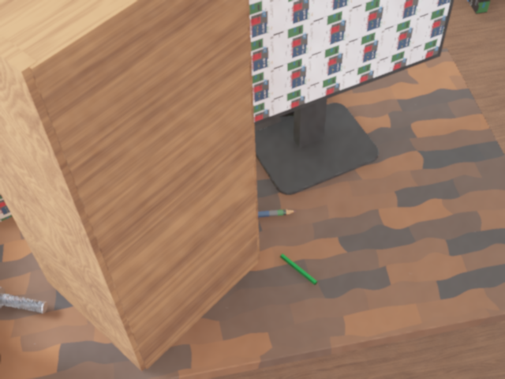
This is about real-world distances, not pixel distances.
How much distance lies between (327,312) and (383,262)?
0.141 m

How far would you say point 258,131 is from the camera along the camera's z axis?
138.7 cm

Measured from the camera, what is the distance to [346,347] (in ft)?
3.695

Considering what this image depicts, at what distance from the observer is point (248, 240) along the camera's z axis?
1.133 metres

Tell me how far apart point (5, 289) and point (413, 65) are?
84.4 centimetres

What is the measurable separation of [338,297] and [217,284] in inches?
8.21

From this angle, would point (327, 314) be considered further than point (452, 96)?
No

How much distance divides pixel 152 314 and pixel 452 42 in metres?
2.054

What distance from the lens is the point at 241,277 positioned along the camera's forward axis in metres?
1.194

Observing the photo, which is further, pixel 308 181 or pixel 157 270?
pixel 308 181

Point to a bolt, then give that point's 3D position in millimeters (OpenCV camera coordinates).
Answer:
(21, 302), at (-384, 188, 1152)

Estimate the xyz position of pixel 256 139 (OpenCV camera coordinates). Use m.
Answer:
(0.009, -0.099, 1.374)

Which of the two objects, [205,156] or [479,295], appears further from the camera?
[479,295]

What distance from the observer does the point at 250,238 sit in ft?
3.715

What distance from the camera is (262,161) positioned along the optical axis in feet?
4.397

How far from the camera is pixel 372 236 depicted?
1241 mm

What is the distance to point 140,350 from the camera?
3.445 feet

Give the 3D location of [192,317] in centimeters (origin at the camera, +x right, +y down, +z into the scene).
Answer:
(-9.8, 20.7, 112.7)

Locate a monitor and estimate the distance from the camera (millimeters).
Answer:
(326, 65), 1197 millimeters
